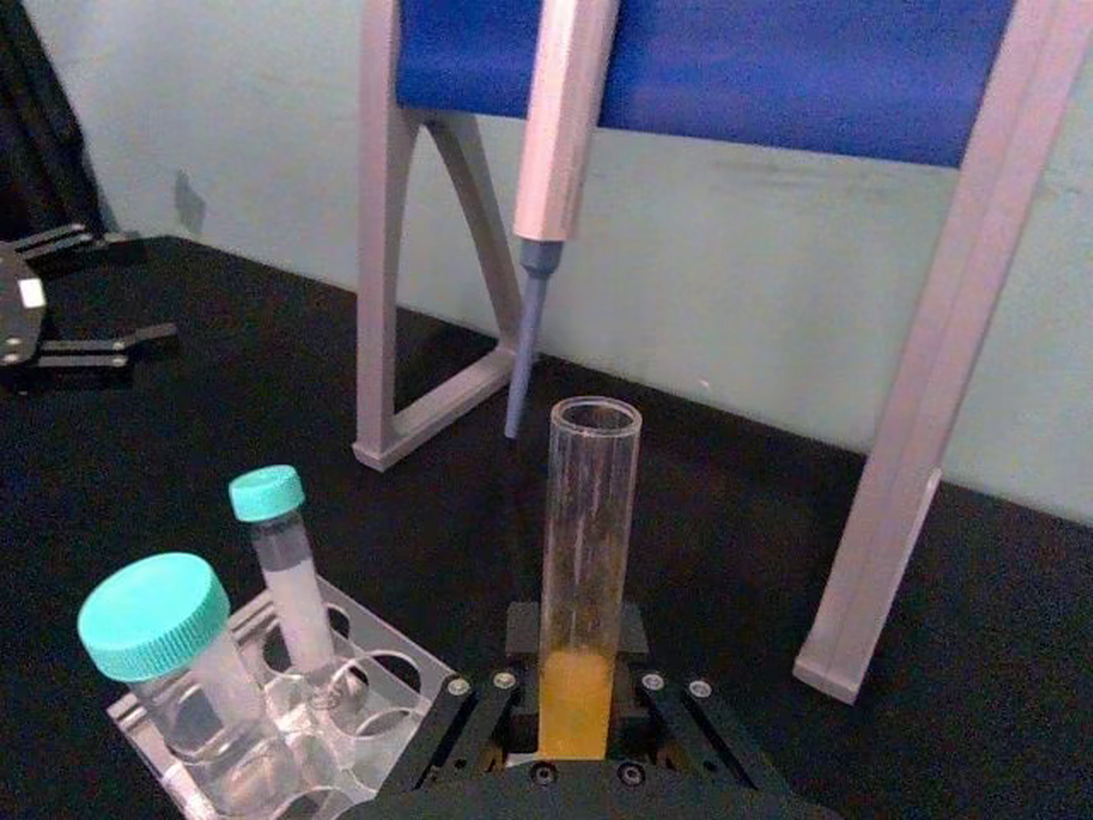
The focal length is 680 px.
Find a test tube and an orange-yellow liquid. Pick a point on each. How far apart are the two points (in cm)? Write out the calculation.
Test tube: at (567, 641), depth ≈ 13.3 cm
Orange-yellow liquid: at (574, 679), depth ≈ 13.6 cm
Difference across the image ≈ 0.9 cm
Depth difference = 13.6 - 13.3 = 0.3 cm
Total distance = √(difference across the image² + depth difference²) = √(0.9² + 0.3²) = 0.9 cm
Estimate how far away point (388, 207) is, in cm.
35.7
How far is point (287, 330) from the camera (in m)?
0.582
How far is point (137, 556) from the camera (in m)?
0.364
